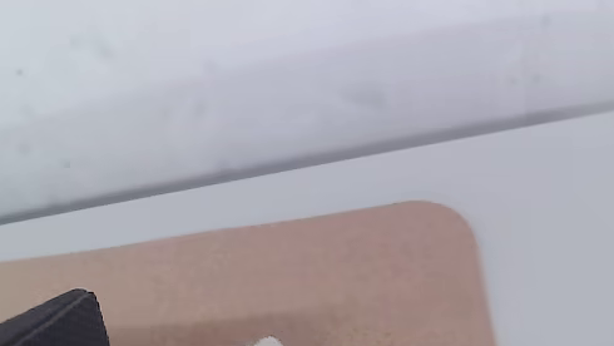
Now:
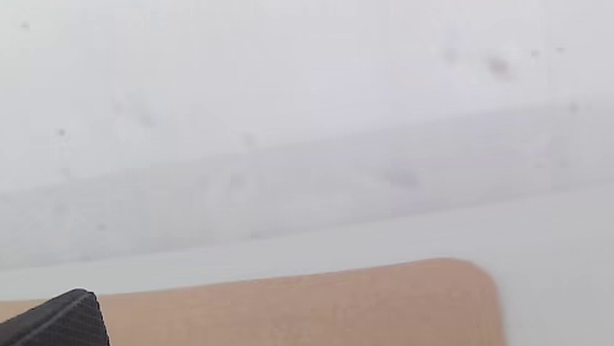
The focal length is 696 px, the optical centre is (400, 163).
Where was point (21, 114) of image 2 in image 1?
out of view
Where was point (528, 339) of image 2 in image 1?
[508, 291]
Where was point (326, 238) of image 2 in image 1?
[292, 178]
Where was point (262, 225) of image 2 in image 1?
[226, 149]
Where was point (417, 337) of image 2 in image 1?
[393, 292]
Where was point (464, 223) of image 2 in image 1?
[436, 159]
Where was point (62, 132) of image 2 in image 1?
[19, 72]
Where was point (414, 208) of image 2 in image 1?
[381, 126]
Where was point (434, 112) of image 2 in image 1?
[400, 28]
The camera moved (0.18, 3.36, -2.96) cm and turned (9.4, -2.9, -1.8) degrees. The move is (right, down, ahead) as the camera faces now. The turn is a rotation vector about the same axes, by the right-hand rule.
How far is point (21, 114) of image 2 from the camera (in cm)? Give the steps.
Same point in image 1: out of view, so can't triangulate
Depth by eye ≈ 72.6 cm
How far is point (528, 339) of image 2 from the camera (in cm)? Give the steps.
Same point in image 1: (508, 291)
Lens distortion: too large to triangulate
Depth by eye ≈ 40.3 cm
